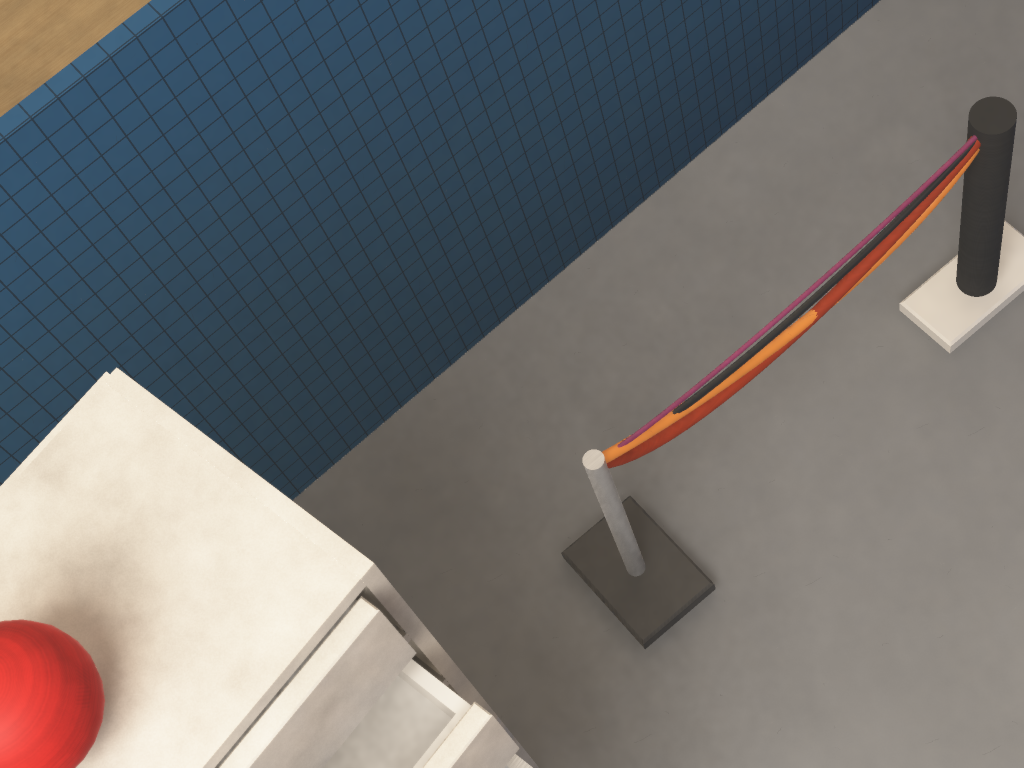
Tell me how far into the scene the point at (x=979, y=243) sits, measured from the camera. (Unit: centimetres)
about 111.9 cm
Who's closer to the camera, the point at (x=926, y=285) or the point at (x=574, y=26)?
the point at (x=926, y=285)
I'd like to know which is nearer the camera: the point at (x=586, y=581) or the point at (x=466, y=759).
the point at (x=466, y=759)
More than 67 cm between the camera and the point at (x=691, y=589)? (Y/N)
Y
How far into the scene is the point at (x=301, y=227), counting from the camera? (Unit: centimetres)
about 142.4 cm
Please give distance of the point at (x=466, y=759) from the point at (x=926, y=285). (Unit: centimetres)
about 58.5 cm
